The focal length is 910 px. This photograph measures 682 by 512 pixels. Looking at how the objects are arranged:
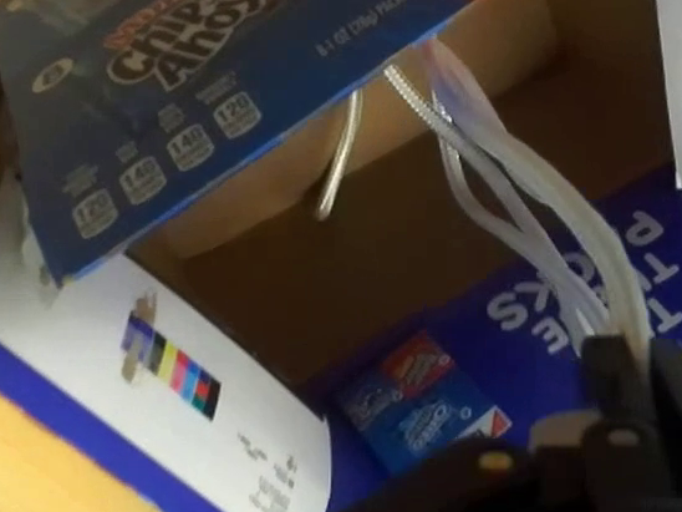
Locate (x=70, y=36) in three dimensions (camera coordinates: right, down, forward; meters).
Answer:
(-0.083, -0.068, 0.301)

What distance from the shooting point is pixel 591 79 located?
47.7cm

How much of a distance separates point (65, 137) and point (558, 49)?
1.044ft

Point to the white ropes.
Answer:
[528, 183]

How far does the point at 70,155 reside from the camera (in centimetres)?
24.9

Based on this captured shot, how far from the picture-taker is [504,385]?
339 millimetres

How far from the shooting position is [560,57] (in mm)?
497

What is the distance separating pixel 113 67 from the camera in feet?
0.893

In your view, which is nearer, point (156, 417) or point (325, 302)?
point (156, 417)

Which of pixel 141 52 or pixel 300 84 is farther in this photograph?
pixel 141 52

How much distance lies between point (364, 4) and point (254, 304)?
0.241 meters

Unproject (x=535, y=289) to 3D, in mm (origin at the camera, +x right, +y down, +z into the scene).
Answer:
(80, 14, 368)

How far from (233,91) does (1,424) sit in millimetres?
350

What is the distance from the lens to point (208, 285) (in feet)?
1.572

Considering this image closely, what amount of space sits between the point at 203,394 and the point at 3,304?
71 mm

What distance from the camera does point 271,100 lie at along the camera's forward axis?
22.7 cm

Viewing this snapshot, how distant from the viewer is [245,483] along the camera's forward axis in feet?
0.977

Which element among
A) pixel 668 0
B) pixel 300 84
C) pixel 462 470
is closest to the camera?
pixel 462 470
